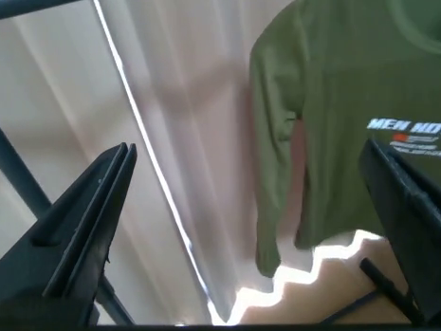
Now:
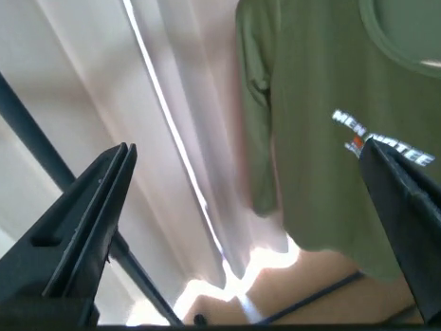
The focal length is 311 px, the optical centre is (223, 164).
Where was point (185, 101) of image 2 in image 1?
[170, 147]
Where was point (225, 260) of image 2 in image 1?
[210, 300]
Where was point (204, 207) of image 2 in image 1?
[188, 246]
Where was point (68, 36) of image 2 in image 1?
[63, 91]
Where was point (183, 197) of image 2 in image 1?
[168, 237]
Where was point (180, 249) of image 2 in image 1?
[165, 290]
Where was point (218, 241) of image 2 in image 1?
[203, 280]
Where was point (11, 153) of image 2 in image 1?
[1, 198]
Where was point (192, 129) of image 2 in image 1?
[176, 172]
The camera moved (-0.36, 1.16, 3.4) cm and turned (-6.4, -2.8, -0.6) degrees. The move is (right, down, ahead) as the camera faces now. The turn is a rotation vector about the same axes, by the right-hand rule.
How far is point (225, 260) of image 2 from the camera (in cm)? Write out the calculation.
In image 1: (210, 300)
Lens distortion: small
Without the rotation = (210, 300) rotated by (6.4, 2.8, 0.6) degrees = (224, 260)
Disparity in x = 224 - 225 = -1 px, too small to triangulate
Estimated depth ≈ 93.0 cm
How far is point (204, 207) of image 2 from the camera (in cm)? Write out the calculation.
In image 1: (188, 246)
Lens distortion: small
Without the rotation = (188, 246) rotated by (6.4, 2.8, 0.6) degrees = (203, 209)
Disparity in y = 209 - 207 = 2 px, too small to triangulate
Estimated depth ≈ 74.6 cm
